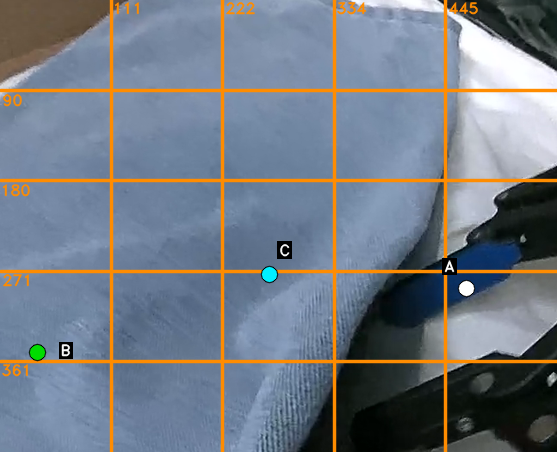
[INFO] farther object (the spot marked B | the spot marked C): the spot marked C
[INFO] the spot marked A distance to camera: 19.2 cm
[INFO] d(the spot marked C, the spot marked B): 8.7 cm
